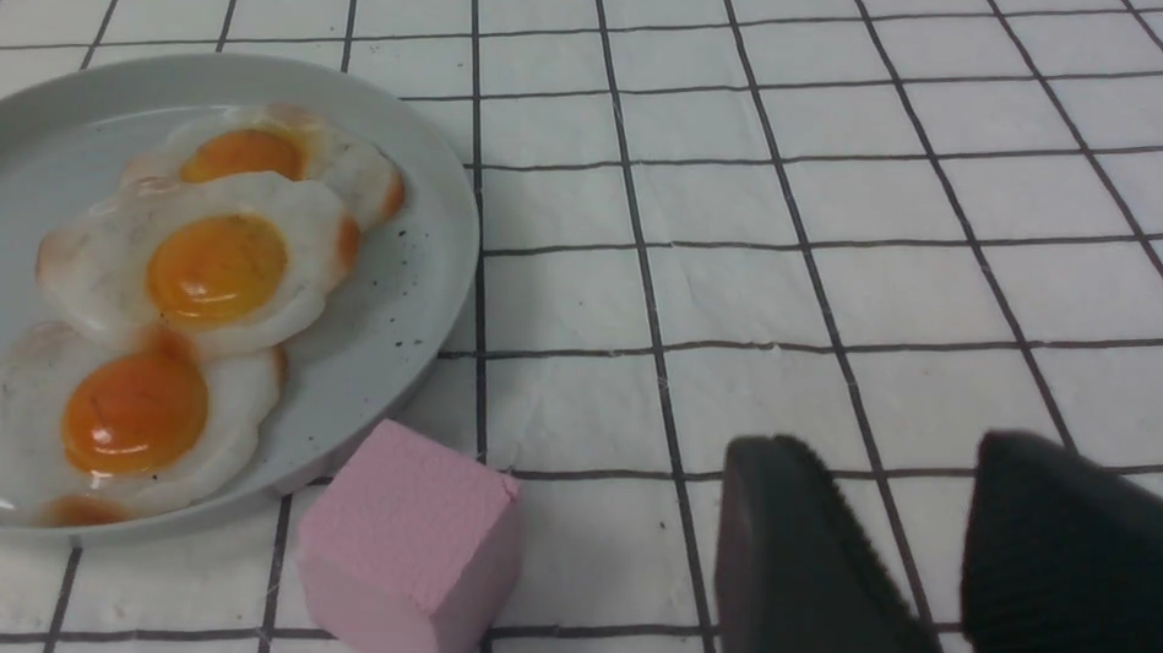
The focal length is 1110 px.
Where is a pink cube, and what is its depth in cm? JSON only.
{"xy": [407, 547], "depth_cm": 21.9}
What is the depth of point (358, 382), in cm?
29.0
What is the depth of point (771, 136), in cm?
35.9
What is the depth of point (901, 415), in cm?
27.6
